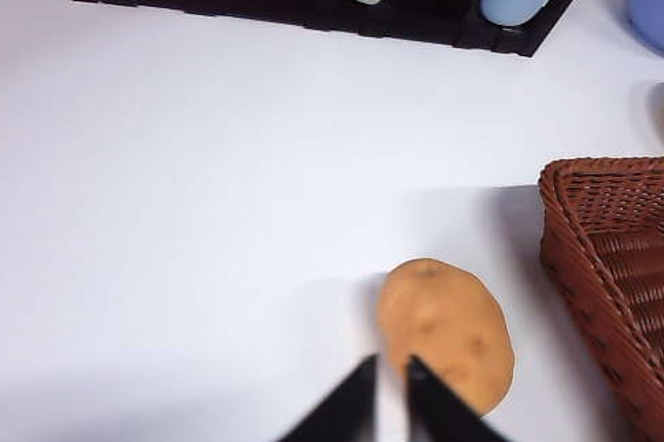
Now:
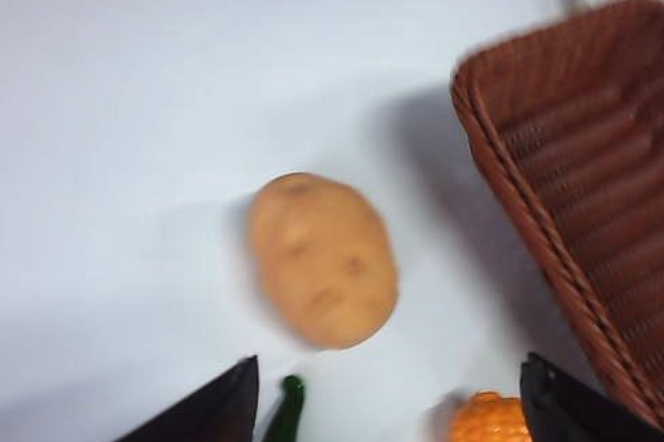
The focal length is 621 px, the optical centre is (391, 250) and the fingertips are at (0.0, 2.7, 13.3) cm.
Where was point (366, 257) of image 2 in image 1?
[488, 338]
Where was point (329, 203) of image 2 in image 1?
[456, 288]
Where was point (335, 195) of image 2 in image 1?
[461, 281]
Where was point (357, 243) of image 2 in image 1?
[480, 325]
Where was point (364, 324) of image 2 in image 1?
[485, 400]
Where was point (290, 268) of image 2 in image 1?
[421, 343]
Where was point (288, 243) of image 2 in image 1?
[420, 321]
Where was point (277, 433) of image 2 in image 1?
out of view
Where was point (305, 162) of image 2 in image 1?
[428, 249]
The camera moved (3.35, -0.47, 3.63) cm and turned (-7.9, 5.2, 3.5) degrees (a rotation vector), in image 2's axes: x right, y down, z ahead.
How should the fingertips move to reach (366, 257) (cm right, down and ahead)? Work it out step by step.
In image 1: (488, 338)
Lens distortion: small
Corrected for the turn = (488, 338) rotated by (7.9, -5.2, -3.5) degrees = (433, 247)
Disparity in x = 433 - 366 = 67 px
Pixels from centre = 433 - 391 = 42 px
Depth = (focal length · move right - pixels from centre · move ahead) / disparity = (621 · 3.35 - 42 · 3.63) / 67 = (2080.35 - 152.46) / 67 = 1927.89 / 67 = 28.8 cm
Right of the camera = (x - centre x) · depth / focal length = (366 - 391) · 28.8 / 621 = -1.2 cm
Down from the camera = (y - centre y) · depth / focal length = (257 - 250) · 28.8 / 621 = 0.3 cm
Offset = (right, down, depth) - fingertips = (-1.2, 0.3, 28.8) - (0.0, 2.7, 13.3) = (-1.2, -2.4, 15.5) cm
If I closed now, would that point be between the fingertips? no
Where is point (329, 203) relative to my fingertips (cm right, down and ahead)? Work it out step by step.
In image 1: (456, 288)
Lens distortion: small
Corrected for the turn = (456, 288) rotated by (7.9, -5.2, -3.5) degrees = (399, 200)
Disparity in x = 399 - 329 = 70 px
Pixels from centre = 399 - 391 = 8 px
Depth = (focal length · move right - pixels from centre · move ahead) / disparity = (621 · 3.35 - 8 · 3.63) / 70 = (2080.35 - 29.04) / 70 = 2051.31 / 70 = 29.3 cm
Right of the camera = (x - centre x) · depth / focal length = (329 - 391) · 29.3 / 621 = -2.9 cm
Down from the camera = (y - centre y) · depth / focal length = (203 - 250) · 29.3 / 621 = -2.2 cm
Offset = (right, down, depth) - fingertips = (-2.9, -2.2, 29.3) - (0.0, 2.7, 13.3) = (-2.9, -4.9, 16.0) cm
If I closed now, would that point be between the fingertips? no
